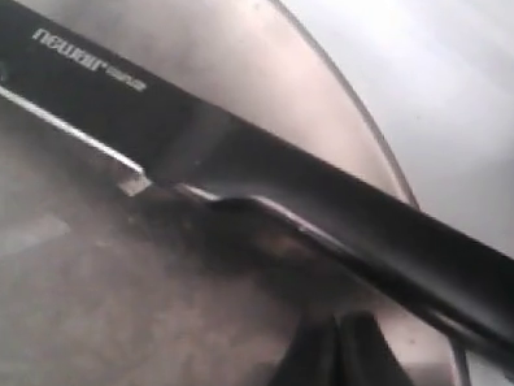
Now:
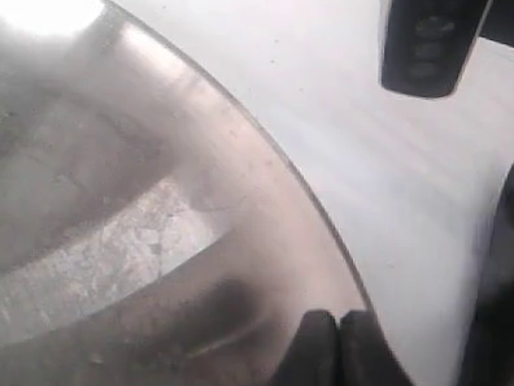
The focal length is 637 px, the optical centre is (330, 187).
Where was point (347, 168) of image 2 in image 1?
[377, 13]
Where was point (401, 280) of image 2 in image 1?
[424, 129]
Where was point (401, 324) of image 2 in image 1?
[416, 171]
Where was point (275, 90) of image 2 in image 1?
out of view
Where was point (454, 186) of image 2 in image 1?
[506, 44]
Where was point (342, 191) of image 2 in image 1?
[367, 36]
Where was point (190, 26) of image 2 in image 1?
out of view
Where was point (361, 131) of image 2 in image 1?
out of view
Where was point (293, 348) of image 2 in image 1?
on the gripper
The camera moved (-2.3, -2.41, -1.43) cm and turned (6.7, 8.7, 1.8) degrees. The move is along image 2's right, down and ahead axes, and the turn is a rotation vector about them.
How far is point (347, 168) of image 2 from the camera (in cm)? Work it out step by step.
In image 1: (377, 13)
Lens distortion: small
Corrected for the turn = (377, 13) rotated by (-6.7, -8.7, -1.8) degrees = (276, 91)
Shift in y = 91 - 168 = -77 px
Pixels from centre = 91 - 187 = -96 px
Depth = (focal length * move down - pixels from centre * move ahead) / shift = (637 * (-2.41) - (-96) * (-1.43)) / (-77) = (-1535.17 - 137.28) / (-77) = -1672.45 / (-77) = 21.7 cm
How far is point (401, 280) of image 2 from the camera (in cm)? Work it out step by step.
In image 1: (424, 129)
Lens distortion: small
Corrected for the turn = (424, 129) rotated by (-6.7, -8.7, -1.8) degrees = (326, 203)
Shift in y = 203 - 280 = -77 px
Pixels from centre = 203 - 187 = 16 px
Depth = (focal length * move down - pixels from centre * move ahead) / shift = (637 * (-2.41) - 16 * (-1.43)) / (-77) = (-1535.17 - (-22.88)) / (-77) = -1512.29 / (-77) = 19.6 cm
